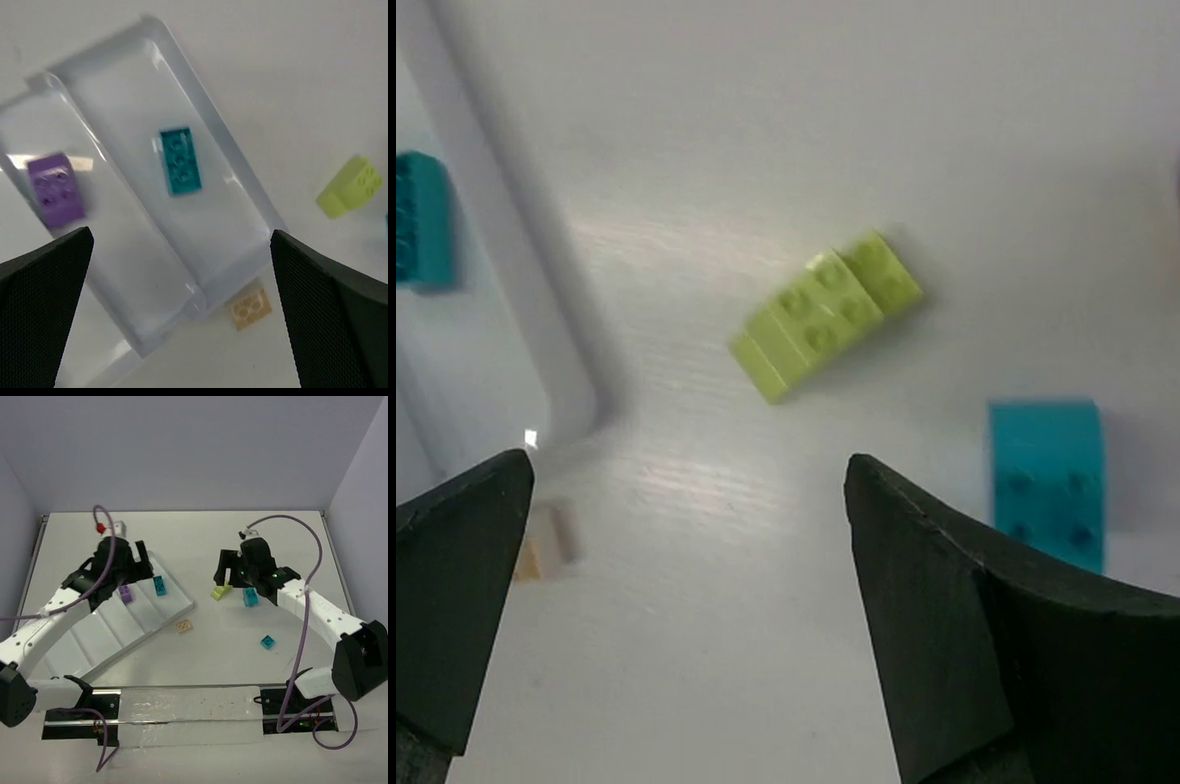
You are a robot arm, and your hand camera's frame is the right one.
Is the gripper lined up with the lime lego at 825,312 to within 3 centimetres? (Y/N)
N
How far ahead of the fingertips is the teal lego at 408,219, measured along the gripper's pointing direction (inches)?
7.2 inches
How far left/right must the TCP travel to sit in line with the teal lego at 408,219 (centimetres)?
Left: 14.4 centimetres
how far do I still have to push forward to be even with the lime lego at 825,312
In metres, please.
0.089 metres
